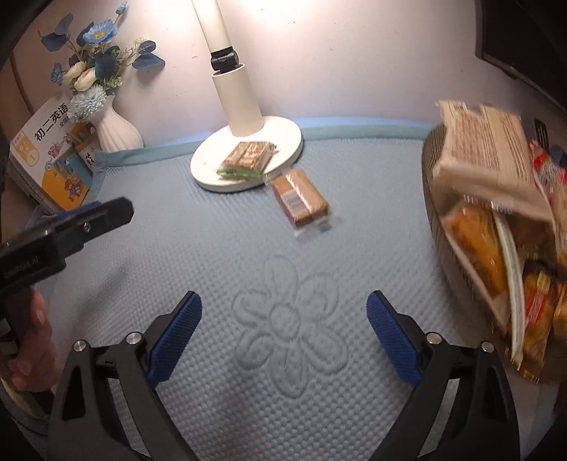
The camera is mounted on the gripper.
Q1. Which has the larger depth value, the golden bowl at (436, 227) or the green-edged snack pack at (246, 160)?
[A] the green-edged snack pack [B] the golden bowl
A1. A

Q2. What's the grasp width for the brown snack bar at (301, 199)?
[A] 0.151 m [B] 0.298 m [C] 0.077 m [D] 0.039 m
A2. D

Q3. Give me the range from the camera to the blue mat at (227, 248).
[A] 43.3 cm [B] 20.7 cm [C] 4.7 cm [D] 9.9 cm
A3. B

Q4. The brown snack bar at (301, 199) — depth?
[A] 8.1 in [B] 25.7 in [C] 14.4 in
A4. A

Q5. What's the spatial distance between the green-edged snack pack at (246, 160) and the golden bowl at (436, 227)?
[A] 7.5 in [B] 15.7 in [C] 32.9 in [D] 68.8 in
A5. A

